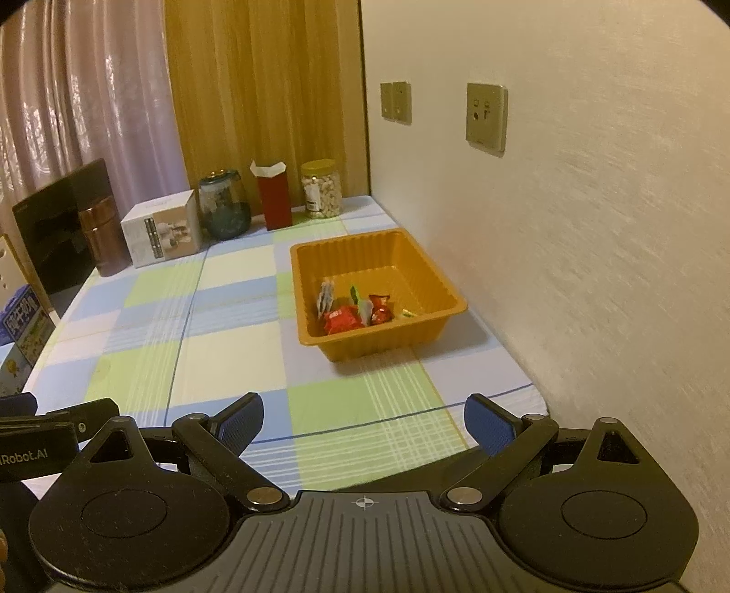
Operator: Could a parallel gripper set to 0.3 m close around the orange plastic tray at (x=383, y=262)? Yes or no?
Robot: Yes
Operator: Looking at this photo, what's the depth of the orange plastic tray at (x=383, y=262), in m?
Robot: 0.635 m
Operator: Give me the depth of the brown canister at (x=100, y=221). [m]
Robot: 0.648 m
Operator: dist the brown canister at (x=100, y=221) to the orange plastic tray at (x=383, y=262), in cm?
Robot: 71.5 cm
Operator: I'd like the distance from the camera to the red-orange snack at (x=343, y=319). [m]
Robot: 0.426 m
